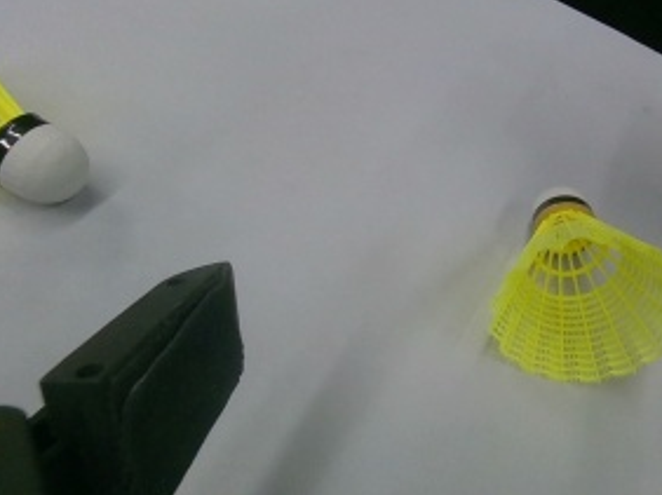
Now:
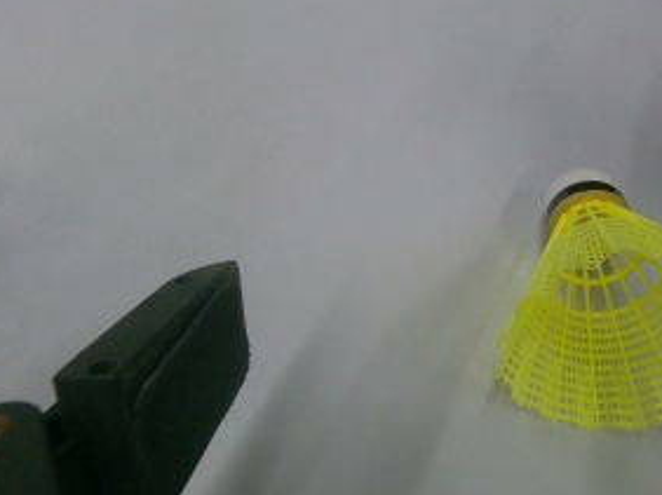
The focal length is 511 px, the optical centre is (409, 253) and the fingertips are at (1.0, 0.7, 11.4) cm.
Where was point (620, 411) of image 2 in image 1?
[581, 368]
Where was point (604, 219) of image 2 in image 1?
[572, 221]
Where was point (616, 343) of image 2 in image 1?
[580, 319]
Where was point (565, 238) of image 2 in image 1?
[544, 238]
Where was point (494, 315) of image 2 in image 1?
[488, 294]
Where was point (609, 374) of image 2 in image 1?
[574, 341]
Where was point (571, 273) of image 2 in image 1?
[549, 265]
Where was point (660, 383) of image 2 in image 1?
[610, 348]
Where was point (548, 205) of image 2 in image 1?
[533, 212]
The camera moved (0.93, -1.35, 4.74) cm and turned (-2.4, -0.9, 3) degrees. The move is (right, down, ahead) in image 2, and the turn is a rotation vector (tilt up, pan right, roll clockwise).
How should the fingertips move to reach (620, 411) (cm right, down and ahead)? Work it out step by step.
Match in image 1: (581, 368)
Lens distortion: small
Without the rotation = (581, 368) rotated by (2.4, 0.9, -3) degrees = (594, 337)
Shift in y = 337 − 411 = -74 px
Pixels from centre = 337 − 253 = 84 px
Depth = (focal length × move down − pixels from centre × move ahead) ÷ shift = (511 × (-1.35) − 84 × 4.74) ÷ (-74) = (-689.85 − 398.16) ÷ (-74) = -1088.01 ÷ (-74) = 14.7 cm
Right of the camera = (x − centre x) × depth ÷ focal length = (620 − 409) × 14.7 ÷ 511 = 6.1 cm
Down from the camera = (y − centre y) × depth ÷ focal length = (411 − 253) × 14.7 ÷ 511 = 4.5 cm
From the fingertips = (right, down, depth) − fingertips = (6.1, 4.5, 14.7) − (1.0, 0.7, 11.4) = (5.1, 3.8, 3.3) cm
Between the fingers? no
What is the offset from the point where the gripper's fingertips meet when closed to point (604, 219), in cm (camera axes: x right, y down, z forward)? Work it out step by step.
Match in image 1: (572, 221)
Lens distortion: small
Without the rotation = (572, 221) rotated by (2.4, 0.9, -3) degrees = (579, 190)
Shift in y = 190 − 219 = -29 px
Pixels from centre = 190 − 253 = -63 px
Depth = (focal length × move down − pixels from centre × move ahead) ÷ shift = (511 × (-1.35) − (-63) × 4.74) ÷ (-29) = (-689.85 − (-298.62)) ÷ (-29) = -391.23 ÷ (-29) = 13.5 cm
Right of the camera = (x − centre x) × depth ÷ focal length = (604 − 409) × 13.5 ÷ 511 = 5.2 cm
Down from the camera = (y − centre y) × depth ÷ focal length = (219 − 253) × 13.5 ÷ 511 = -0.9 cm
From the fingertips = (right, down, depth) − fingertips = (5.2, -0.9, 13.5) − (1.0, 0.7, 11.4) = (4.2, -1.6, 2.1) cm
Between the fingers? no
